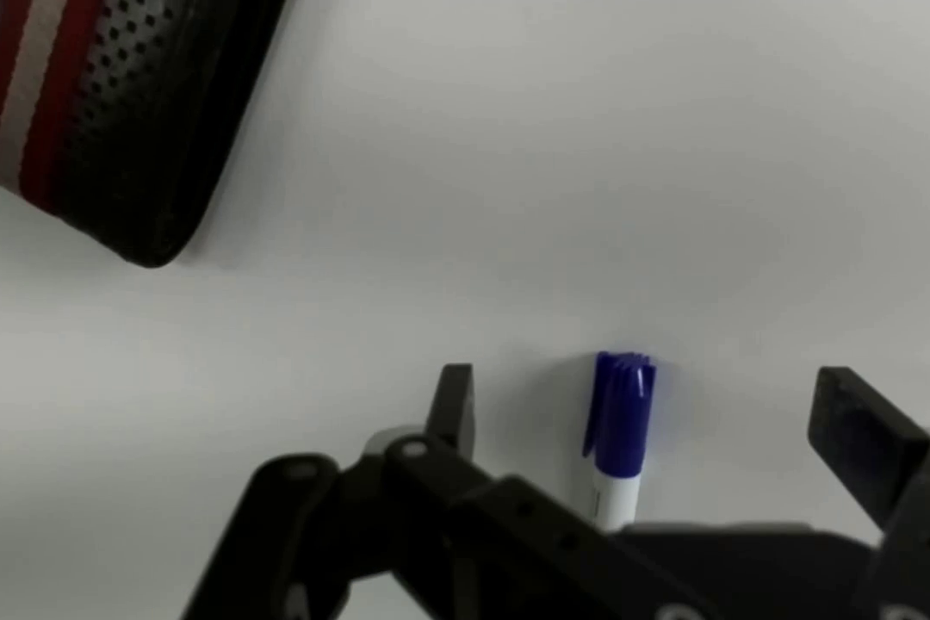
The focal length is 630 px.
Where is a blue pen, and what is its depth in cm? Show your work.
Pixel: (615, 440)
Edges: (586, 437), (646, 445)
Size in pixels = √((646 − 586)² + (445 − 437)²) = 61 px
Real size ≈ 2.0 cm
Depth = focal length × real size / size in pixels = 630 × 2.0 / 61 = 20.7 cm
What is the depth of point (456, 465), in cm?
11.0
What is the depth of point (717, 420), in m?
0.207
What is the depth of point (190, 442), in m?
0.233
